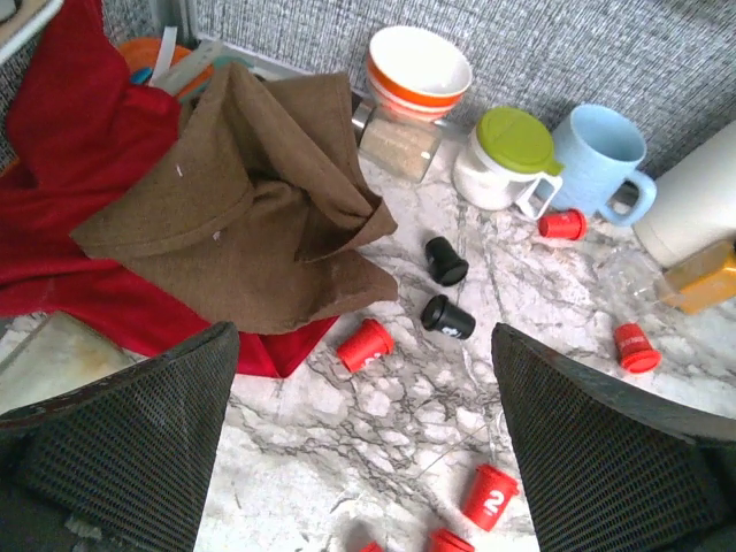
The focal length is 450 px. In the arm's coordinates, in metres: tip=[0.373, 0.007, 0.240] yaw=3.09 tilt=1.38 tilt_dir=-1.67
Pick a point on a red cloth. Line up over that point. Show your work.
Red cloth: at (87, 131)
Where the gripper would land: (287, 440)
Error right in the image ≈ -0.198 m
Error up in the image ≈ 0.242 m
Image right, in the arm's axes = (cos(yaw), sin(yaw)) = (cos(3.09), sin(3.09)) = (-0.999, 0.052)
Image up, in the arm's axes = (-sin(yaw), cos(yaw)) = (-0.052, -0.999)
Move = error right × image right + error up × image up = -0.198 × (-0.999, 0.052) + 0.242 × (-0.052, -0.999) = (0.185, -0.252) m
Goal = tip + move = (0.373, 0.007) + (0.185, -0.252) = (0.558, -0.245) m
Length of the move = √(0.185² + (-0.252)²) = 0.313 m
Lined up already (within 0.02 m)? 0.313 ≥ 0.02, so no
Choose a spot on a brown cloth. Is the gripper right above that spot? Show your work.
Brown cloth: at (246, 223)
Where the gripper would land: (287, 440)
Error right in the image ≈ -0.051 m
Error up in the image ≈ 0.153 m
Image right, in the arm's axes = (cos(yaw), sin(yaw)) = (cos(3.09), sin(3.09)) = (-0.999, 0.052)
Image up, in the arm's axes = (-sin(yaw), cos(yaw)) = (-0.052, -0.999)
Move = error right × image right + error up × image up = -0.051 × (-0.999, 0.052) + 0.153 × (-0.052, -0.999) = (0.043, -0.155) m
Goal = tip + move = (0.373, 0.007) + (0.043, -0.155) = (0.416, -0.148) m
Length of the move = √(0.043² + (-0.155)²) = 0.161 m
Lined up (within 0.02 m)? 0.161 ≥ 0.02, so no
